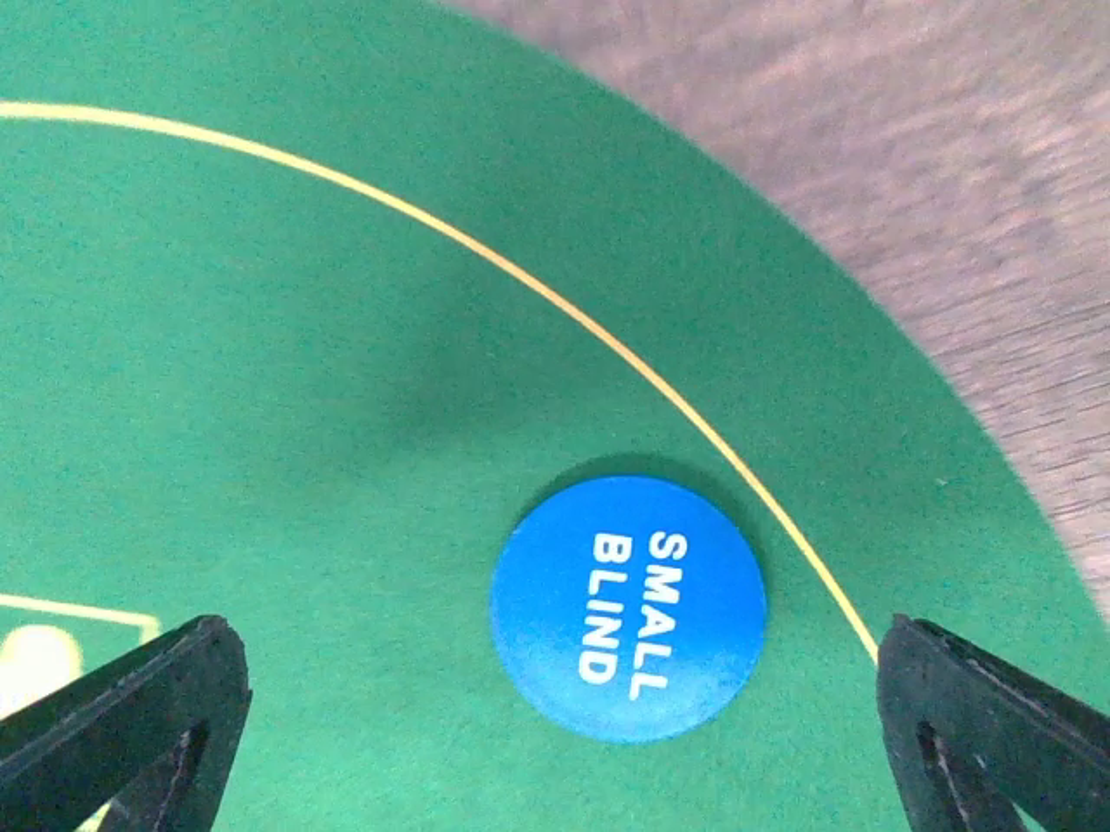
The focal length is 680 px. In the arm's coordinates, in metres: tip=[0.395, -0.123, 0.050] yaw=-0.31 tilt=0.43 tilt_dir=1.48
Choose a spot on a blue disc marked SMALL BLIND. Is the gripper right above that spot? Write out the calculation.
Blue disc marked SMALL BLIND: pixel (628, 602)
Going straight down, the gripper lands at: (577, 605)
Offset right in the picture ≈ 0.009 m
Offset up in the picture ≈ 0.001 m
Picture right, in the arm's axes = (cos(yaw), sin(yaw)) = (cos(-0.31), sin(-0.31)) = (0.952, -0.305)
Picture up, in the arm's axes = (-sin(yaw), cos(yaw)) = (0.305, 0.952)
Move = offset right × picture right + offset up × picture up = 0.009 × (0.952, -0.305) + 0.001 × (0.305, 0.952) = (0.009, -0.002) m
New position = tip + move = (0.395, -0.123) + (0.009, -0.002) = (0.404, -0.125) m
Distance to move = √(0.009² + (-0.002)²) = 0.009 m
Lined up (within 0.02 m)? 0.009 < 0.02, so yes
